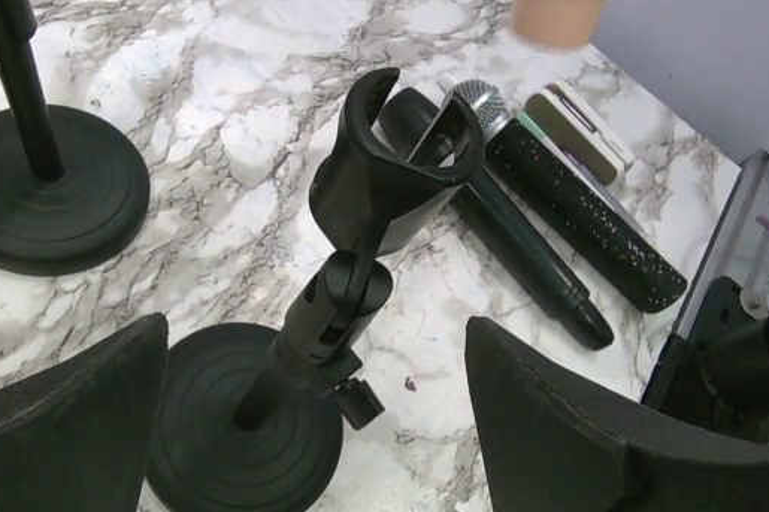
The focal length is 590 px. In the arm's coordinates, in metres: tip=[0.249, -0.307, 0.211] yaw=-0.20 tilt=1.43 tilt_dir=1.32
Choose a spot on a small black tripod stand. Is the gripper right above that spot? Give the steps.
Small black tripod stand: at (256, 399)
Where the gripper would land: (219, 468)
Offset right in the picture ≈ 0.009 m
Offset up in the picture ≈ 0.024 m
Picture right, in the arm's axes = (cos(yaw), sin(yaw)) = (cos(-0.20), sin(-0.20)) = (0.980, -0.199)
Picture up, in the arm's axes = (-sin(yaw), cos(yaw)) = (0.199, 0.980)
Move = offset right * picture right + offset up * picture up = 0.009 * (0.980, -0.199) + 0.024 * (0.199, 0.980) = (0.014, 0.022) m
Target = tip + move = (0.249, -0.307) + (0.014, 0.022) = (0.263, -0.285) m
Length of the move = sqrt(0.014^2 + 0.022^2) = 0.026 m
Lined up (within 0.02 m)? 0.026 >= 0.02, so no
